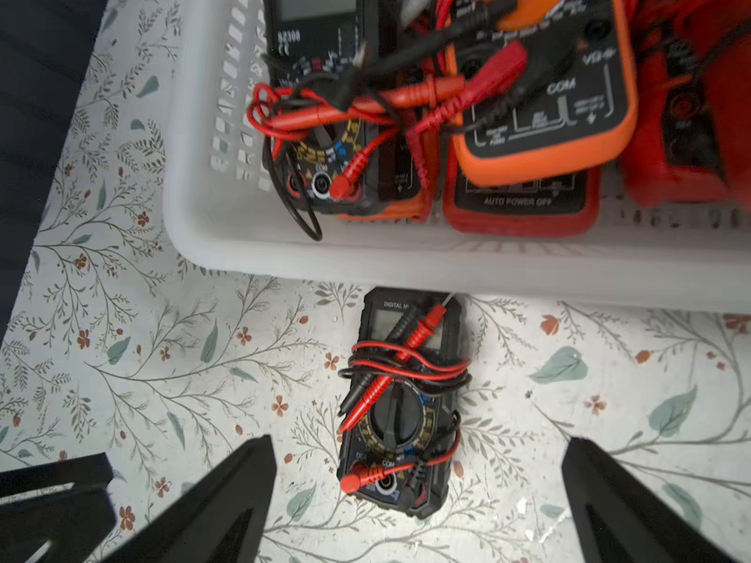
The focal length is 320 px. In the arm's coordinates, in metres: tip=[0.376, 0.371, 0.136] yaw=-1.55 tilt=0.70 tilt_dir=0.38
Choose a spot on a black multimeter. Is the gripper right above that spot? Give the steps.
Black multimeter: at (409, 417)
Where the gripper would land: (477, 392)
Offset right in the picture: about -0.035 m
Offset up in the picture: about -0.010 m
Picture right, in the arm's axes = (cos(yaw), sin(yaw)) = (cos(-1.55), sin(-1.55)) = (0.021, -1.000)
Picture up, in the arm's axes = (-sin(yaw), cos(yaw)) = (1.000, 0.021)
Move = offset right * picture right + offset up * picture up = -0.035 * (0.021, -1.000) + (-0.010) * (1.000, 0.021) = (-0.011, 0.035) m
Target = tip + move = (0.376, 0.371) + (-0.011, 0.035) = (0.365, 0.406) m
Distance to move = sqrt((-0.011)^2 + 0.035^2) = 0.037 m
Lined up (within 0.02 m)? 0.037 >= 0.02, so no
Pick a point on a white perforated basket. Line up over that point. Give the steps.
White perforated basket: at (681, 266)
Where the gripper would land: (477, 392)
Offset right in the picture: about 0.081 m
Offset up in the picture: about 0.055 m
Picture right, in the arm's axes = (cos(yaw), sin(yaw)) = (cos(-1.55), sin(-1.55)) = (0.021, -1.000)
Picture up, in the arm's axes = (-sin(yaw), cos(yaw)) = (1.000, 0.021)
Move = offset right * picture right + offset up * picture up = 0.081 * (0.021, -1.000) + 0.055 * (1.000, 0.021) = (0.057, -0.080) m
Target = tip + move = (0.376, 0.371) + (0.057, -0.080) = (0.433, 0.291) m
Distance to move = sqrt(0.057^2 + (-0.080)^2) = 0.098 m
Lined up before the move (within 0.02 m)? 0.098 >= 0.02, so no
